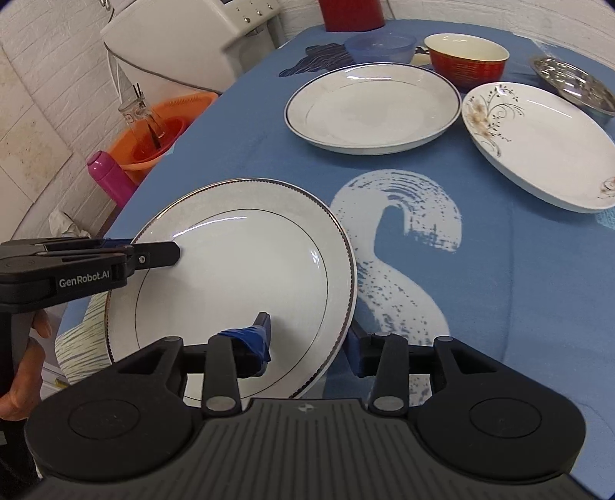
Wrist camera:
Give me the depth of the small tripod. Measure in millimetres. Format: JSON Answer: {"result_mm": null}
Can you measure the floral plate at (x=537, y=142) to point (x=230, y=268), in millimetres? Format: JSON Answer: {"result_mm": 301}
